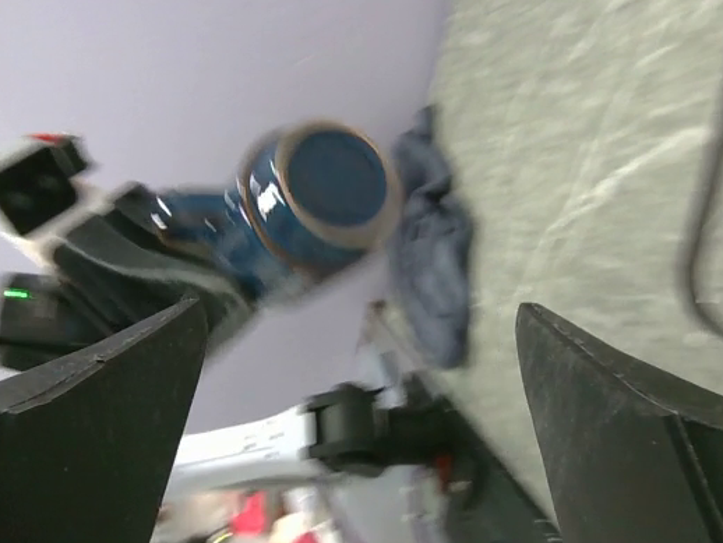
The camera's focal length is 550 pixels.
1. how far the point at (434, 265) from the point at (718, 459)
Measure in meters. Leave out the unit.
0.570
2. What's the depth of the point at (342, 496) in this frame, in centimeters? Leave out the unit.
90.0
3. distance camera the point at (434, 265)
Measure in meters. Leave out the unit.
0.628
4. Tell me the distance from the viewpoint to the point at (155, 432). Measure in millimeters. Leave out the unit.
120
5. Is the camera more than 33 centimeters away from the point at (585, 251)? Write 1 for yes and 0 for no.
1
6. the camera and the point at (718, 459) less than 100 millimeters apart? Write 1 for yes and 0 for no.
1
